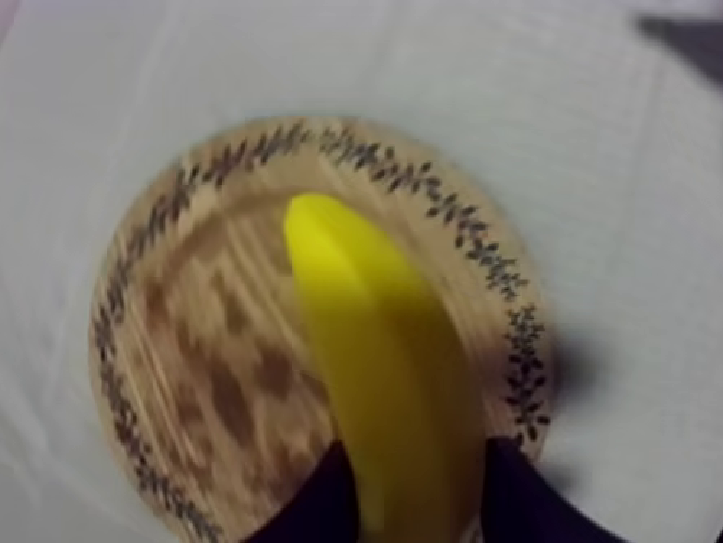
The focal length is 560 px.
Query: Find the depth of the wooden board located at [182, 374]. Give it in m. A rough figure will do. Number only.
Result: 0.31
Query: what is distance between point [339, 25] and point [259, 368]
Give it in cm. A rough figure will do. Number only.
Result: 19
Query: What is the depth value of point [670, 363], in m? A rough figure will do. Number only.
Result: 0.25
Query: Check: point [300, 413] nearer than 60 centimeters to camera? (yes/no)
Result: yes
